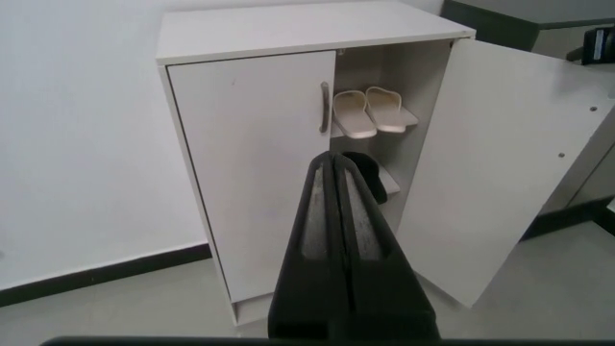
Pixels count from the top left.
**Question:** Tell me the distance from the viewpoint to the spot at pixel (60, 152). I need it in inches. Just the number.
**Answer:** 27

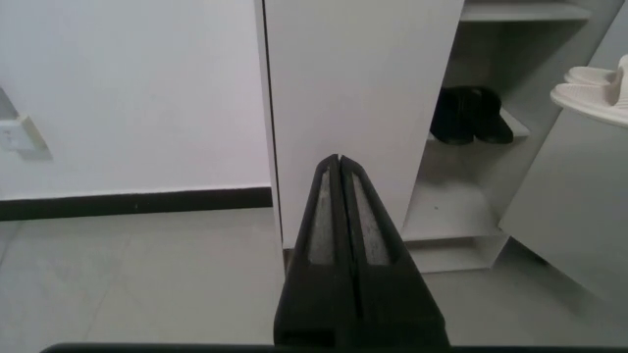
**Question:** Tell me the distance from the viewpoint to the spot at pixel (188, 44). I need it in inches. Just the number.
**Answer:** 24

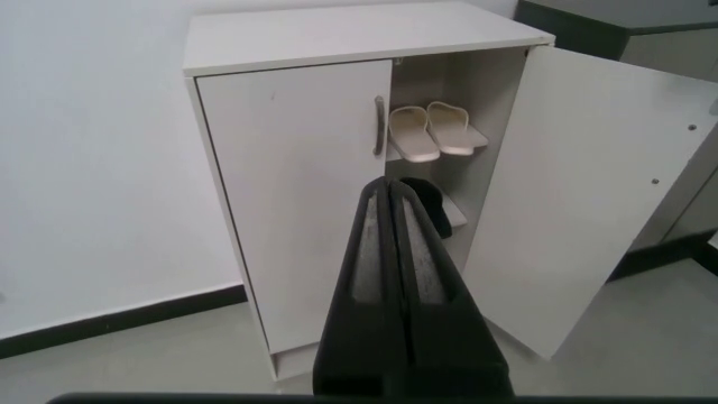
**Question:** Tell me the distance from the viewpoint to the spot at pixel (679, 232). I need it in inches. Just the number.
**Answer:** 45

